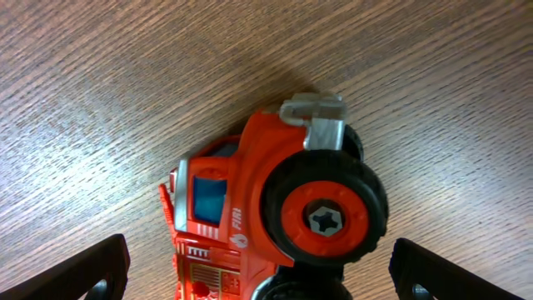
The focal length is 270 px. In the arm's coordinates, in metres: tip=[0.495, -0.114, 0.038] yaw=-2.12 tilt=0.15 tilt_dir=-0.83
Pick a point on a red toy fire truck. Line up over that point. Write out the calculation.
Red toy fire truck: at (267, 207)
Spot straight below the gripper: (263, 248)
Gap right in the picture ≈ 0.001 m
Gap up in the picture ≈ 0.023 m
Picture right, in the arm's axes = (cos(yaw), sin(yaw)) = (cos(-2.12), sin(-2.12)) = (-0.522, -0.853)
Picture up, in the arm's axes = (-sin(yaw), cos(yaw)) = (0.853, -0.522)
Move = gap right × picture right + gap up × picture up = 0.001 × (-0.522, -0.853) + 0.023 × (0.853, -0.522) = (0.019, -0.013) m
New position = tip + move = (0.495, -0.114) + (0.019, -0.013) = (0.514, -0.127) m
Distance to move = √(0.019² + (-0.013)²) = 0.023 m
Lined up before moving (within 0.02 m)? 0.023 ≥ 0.02, so no
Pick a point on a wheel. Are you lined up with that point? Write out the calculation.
Wheel: at (325, 218)
Spot straight below the gripper: (263, 248)
Gap right in the picture ≈ 0.015 m
Gap up in the picture ≈ 0.023 m
Picture right, in the arm's axes = (cos(yaw), sin(yaw)) = (cos(-2.12), sin(-2.12)) = (-0.522, -0.853)
Picture up, in the arm's axes = (-sin(yaw), cos(yaw)) = (0.853, -0.522)
Move = gap right × picture right + gap up × picture up = 0.015 × (-0.522, -0.853) + 0.023 × (0.853, -0.522) = (0.012, -0.025) m
New position = tip + move = (0.495, -0.114) + (0.012, -0.025) = (0.507, -0.139) m
Distance to move = √(0.012² + (-0.025)²) = 0.028 m
Lined up (within 0.02 m)? 0.028 ≥ 0.02, so no
